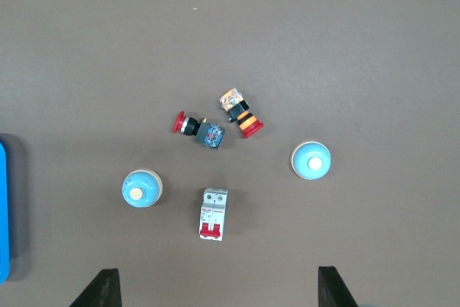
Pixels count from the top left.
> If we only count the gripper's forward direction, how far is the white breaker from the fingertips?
34.2 centimeters
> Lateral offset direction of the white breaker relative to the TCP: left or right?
left
